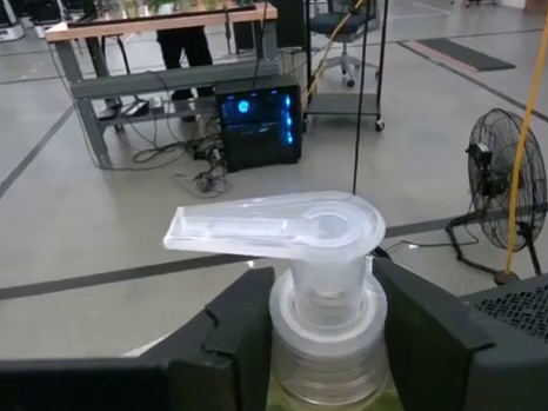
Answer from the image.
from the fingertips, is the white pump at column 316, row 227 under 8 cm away yes
